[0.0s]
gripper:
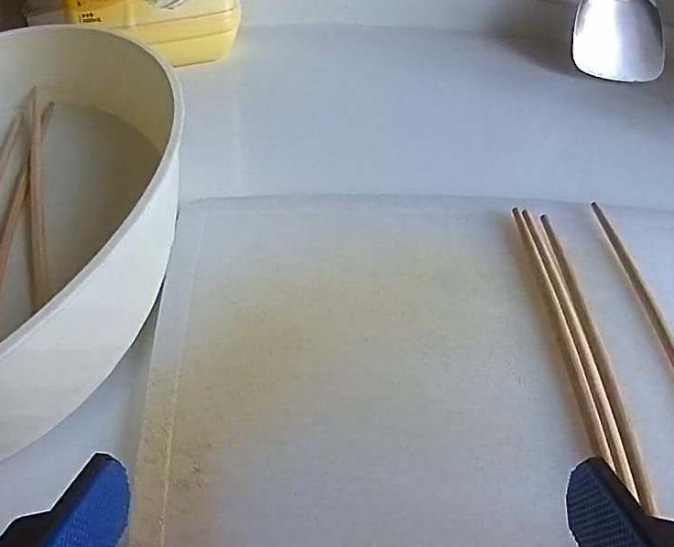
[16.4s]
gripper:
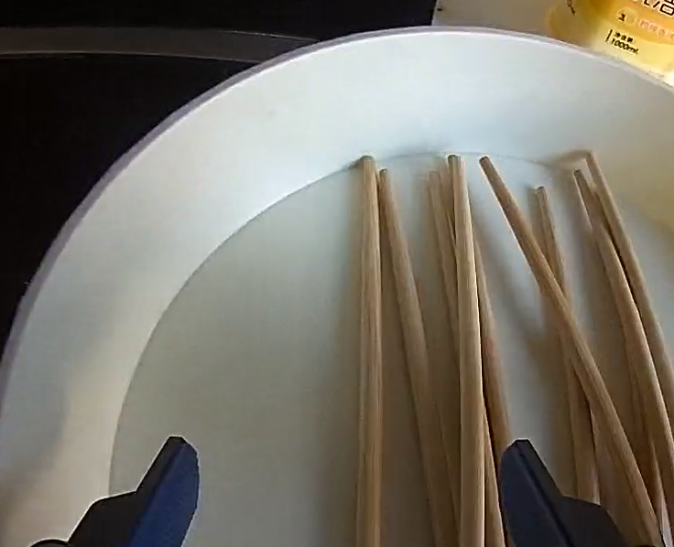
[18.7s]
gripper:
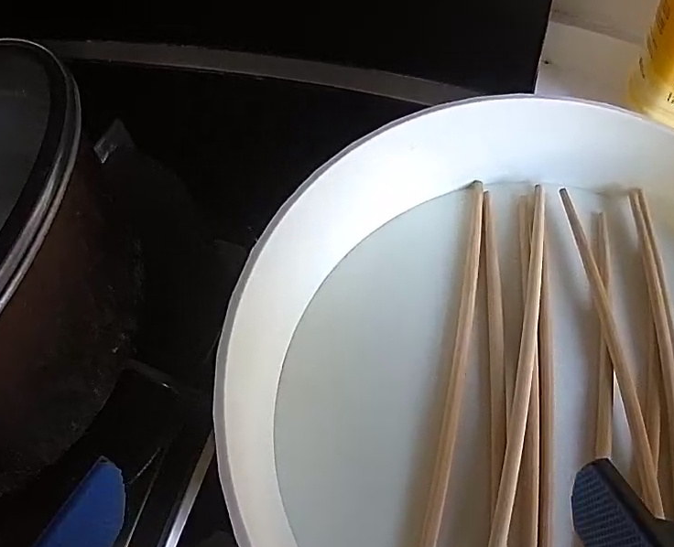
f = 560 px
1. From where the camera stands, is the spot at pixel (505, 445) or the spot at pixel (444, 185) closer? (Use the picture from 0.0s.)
the spot at pixel (505, 445)
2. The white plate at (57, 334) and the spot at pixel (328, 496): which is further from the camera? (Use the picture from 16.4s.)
the spot at pixel (328, 496)
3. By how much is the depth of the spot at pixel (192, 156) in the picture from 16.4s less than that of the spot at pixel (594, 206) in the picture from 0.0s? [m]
0.146 metres
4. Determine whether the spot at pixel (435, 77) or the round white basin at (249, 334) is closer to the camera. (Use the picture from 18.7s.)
the round white basin at (249, 334)
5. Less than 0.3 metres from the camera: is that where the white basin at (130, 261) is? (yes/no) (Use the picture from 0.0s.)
yes
